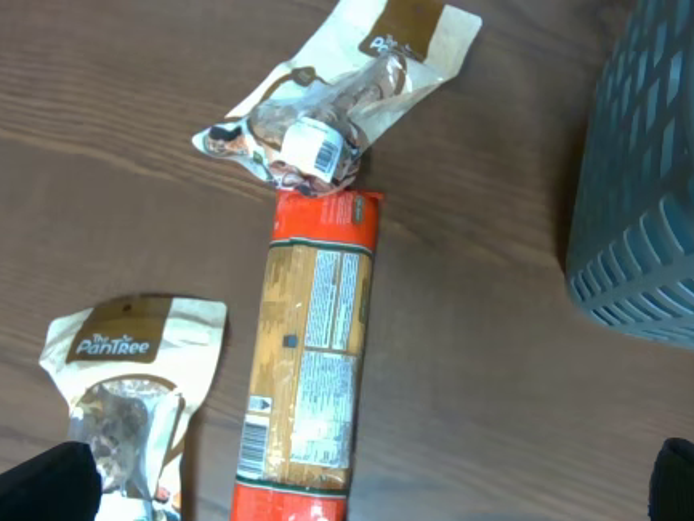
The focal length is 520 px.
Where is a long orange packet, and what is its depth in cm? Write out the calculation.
Position in the image: (313, 318)
Edge pixels: (251, 372), (356, 385)
Span in the image = sqrt((356 - 251)**2 + (385 - 372)**2) = 106 px
Actual span ~ 8.0 cm
Depth = focal length * actual span / span in the image = 520 * 8.0 / 106 = 39.2 cm
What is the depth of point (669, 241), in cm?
22.0
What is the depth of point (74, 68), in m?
0.49
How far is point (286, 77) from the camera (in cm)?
47.3
